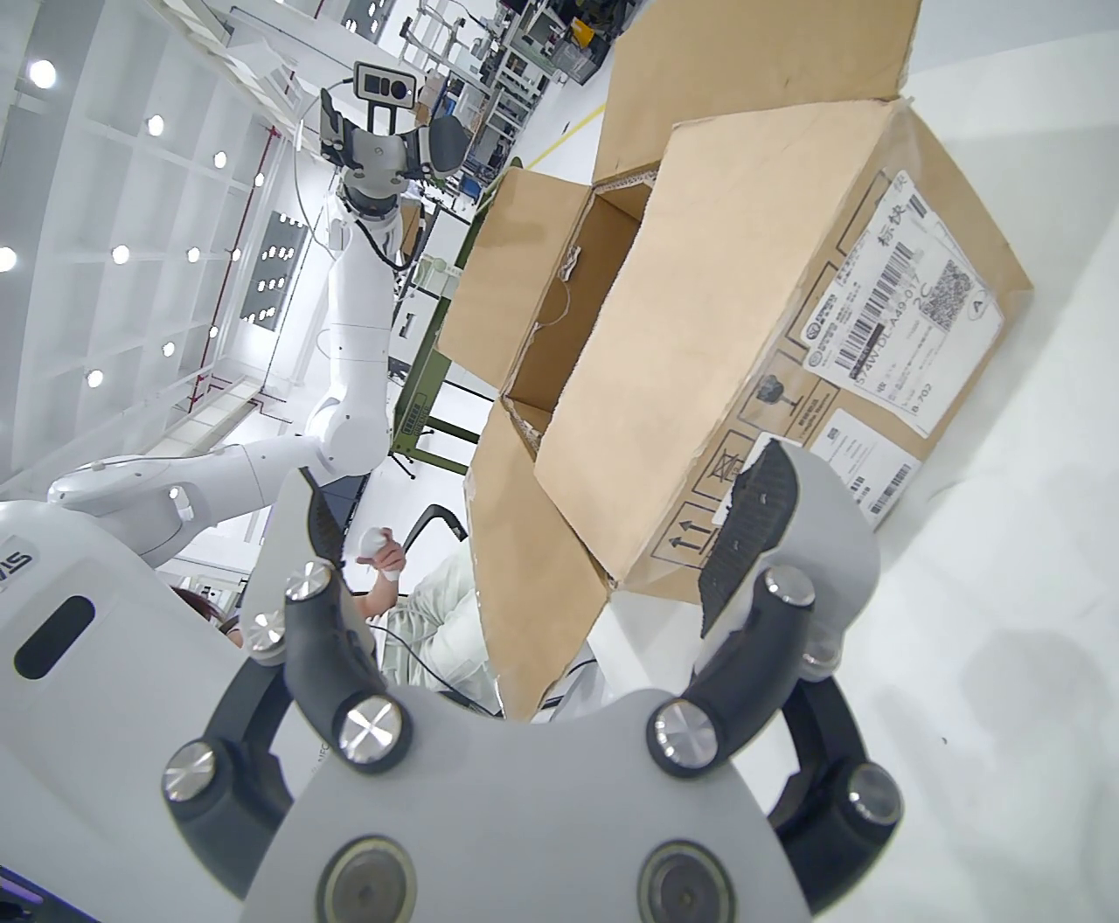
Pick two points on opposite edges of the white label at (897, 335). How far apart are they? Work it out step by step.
Actual span ≈ 7.9 cm
Edge pixels: (860, 397), (955, 240)
Apparent span = √((955 - 860)² + (397 - 240)²) = 184 px
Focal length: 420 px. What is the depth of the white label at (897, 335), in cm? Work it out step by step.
Depth = focal length · actual span / apparent span = 420 · 7.9 / 184 = 18.0 cm
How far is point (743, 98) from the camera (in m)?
0.206
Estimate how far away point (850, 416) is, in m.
0.195
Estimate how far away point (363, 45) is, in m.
4.932
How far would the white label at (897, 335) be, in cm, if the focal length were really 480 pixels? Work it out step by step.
Depth = focal length · actual span / apparent span = 480 · 7.9 / 184 = 20.6 cm
